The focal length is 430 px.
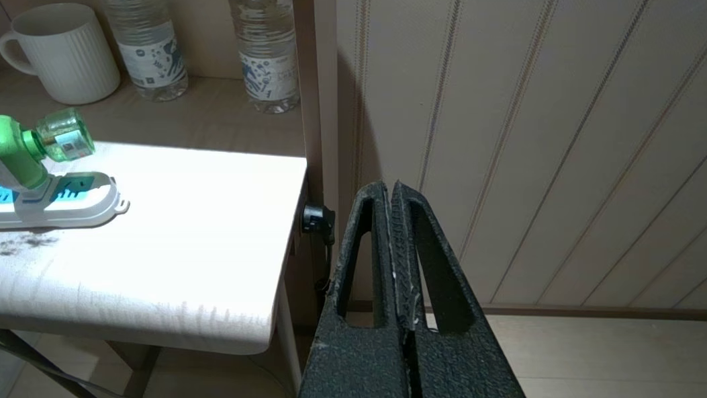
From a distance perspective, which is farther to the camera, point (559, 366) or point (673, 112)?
point (559, 366)

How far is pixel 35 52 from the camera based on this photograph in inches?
19.18

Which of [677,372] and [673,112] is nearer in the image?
[673,112]

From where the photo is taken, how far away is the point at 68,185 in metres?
0.403

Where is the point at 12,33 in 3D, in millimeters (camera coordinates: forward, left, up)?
(504, 396, 191)

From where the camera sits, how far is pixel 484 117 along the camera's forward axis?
0.634 meters

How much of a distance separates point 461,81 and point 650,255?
53.5 centimetres

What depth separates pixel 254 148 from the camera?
1.580ft

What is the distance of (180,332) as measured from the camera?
347mm

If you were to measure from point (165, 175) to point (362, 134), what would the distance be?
312mm

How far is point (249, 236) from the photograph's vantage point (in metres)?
0.392

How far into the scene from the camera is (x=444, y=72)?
1.907ft

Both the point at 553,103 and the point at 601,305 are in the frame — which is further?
the point at 601,305

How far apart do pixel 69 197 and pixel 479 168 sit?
558 mm

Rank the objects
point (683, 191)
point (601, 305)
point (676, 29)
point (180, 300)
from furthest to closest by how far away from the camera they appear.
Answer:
point (601, 305) > point (683, 191) > point (676, 29) > point (180, 300)

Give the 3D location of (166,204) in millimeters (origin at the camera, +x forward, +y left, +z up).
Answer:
(423, 183, -5)

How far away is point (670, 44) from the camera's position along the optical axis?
52.8 cm

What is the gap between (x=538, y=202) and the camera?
2.434 feet

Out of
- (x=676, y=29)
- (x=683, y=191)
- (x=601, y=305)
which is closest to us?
(x=676, y=29)

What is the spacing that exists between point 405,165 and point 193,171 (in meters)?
0.358

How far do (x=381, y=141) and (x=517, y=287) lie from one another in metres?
0.487

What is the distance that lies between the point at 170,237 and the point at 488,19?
435 mm

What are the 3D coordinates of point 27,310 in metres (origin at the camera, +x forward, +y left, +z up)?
(0.362, 0.278, -0.094)
